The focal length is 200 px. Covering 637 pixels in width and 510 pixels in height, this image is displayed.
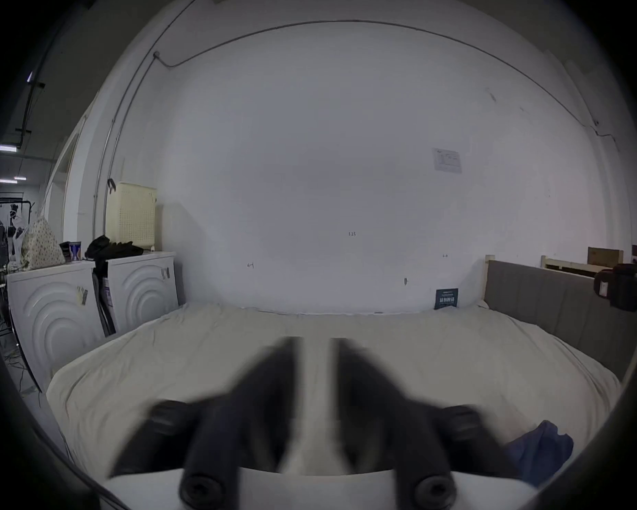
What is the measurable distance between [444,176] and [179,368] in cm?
166.4

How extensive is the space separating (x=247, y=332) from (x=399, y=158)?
50.87 inches

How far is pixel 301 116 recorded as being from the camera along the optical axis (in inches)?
43.25

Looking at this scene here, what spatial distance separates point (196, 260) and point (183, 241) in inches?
7.79

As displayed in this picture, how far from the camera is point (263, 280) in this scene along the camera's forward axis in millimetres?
1216

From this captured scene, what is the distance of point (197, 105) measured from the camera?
1.167m

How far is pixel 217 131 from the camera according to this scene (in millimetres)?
1168

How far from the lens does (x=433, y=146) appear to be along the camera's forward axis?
3.377ft

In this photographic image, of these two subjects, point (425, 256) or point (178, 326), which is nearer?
point (178, 326)

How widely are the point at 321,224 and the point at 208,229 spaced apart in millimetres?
803

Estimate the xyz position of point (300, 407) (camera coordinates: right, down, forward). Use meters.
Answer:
(-0.045, 0.385, 0.395)

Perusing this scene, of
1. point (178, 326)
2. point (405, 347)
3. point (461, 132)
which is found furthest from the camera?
point (461, 132)

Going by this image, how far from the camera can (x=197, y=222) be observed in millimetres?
1248

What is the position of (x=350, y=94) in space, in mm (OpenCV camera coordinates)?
(225, -1109, 1048)

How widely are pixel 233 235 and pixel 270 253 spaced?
290mm

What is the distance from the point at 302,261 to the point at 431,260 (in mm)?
809

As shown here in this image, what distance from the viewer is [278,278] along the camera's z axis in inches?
47.38

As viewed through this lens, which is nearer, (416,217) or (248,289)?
(416,217)

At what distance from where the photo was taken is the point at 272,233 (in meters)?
1.187

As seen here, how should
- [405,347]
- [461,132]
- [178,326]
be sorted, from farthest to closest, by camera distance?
[461,132]
[178,326]
[405,347]

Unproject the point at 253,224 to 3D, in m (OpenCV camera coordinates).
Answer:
(-0.413, -0.193, 1.197)

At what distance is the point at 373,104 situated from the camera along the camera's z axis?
3.416ft
